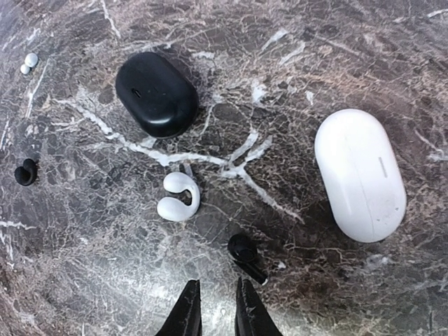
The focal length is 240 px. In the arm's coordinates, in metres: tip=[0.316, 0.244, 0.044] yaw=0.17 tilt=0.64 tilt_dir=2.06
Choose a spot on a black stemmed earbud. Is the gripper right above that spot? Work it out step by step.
Black stemmed earbud: at (241, 248)
Going straight down, the gripper lands at: (232, 270)
Gap right in the picture ~ 0.007 m
Gap up in the picture ~ 0.015 m
Picture right, in the arm's axes = (cos(yaw), sin(yaw)) = (cos(0.17), sin(0.17)) = (0.986, 0.169)
Picture up, in the arm's axes = (-sin(yaw), cos(yaw)) = (-0.169, 0.986)
Move = gap right * picture right + gap up * picture up = 0.007 * (0.986, 0.169) + 0.015 * (-0.169, 0.986) = (0.004, 0.016) m
New position = tip + move = (0.316, 0.244) + (0.004, 0.016) = (0.320, 0.260) m
Length of the move = sqrt(0.004**2 + 0.016**2) = 0.016 m
Lined up (within 0.02 m)? 0.016 < 0.02, so yes
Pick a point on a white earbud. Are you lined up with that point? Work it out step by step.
White earbud: at (171, 209)
Going straight down, the gripper lands at: (232, 270)
Gap right in the picture ~ -0.031 m
Gap up in the picture ~ 0.035 m
Picture right, in the arm's axes = (cos(yaw), sin(yaw)) = (cos(0.17), sin(0.17)) = (0.986, 0.169)
Picture up, in the arm's axes = (-sin(yaw), cos(yaw)) = (-0.169, 0.986)
Move = gap right * picture right + gap up * picture up = -0.031 * (0.986, 0.169) + 0.035 * (-0.169, 0.986) = (-0.036, 0.029) m
New position = tip + move = (0.316, 0.244) + (-0.036, 0.029) = (0.280, 0.273) m
Length of the move = sqrt((-0.036)**2 + 0.029**2) = 0.046 m
Lined up (within 0.02 m)? 0.046 >= 0.02, so no
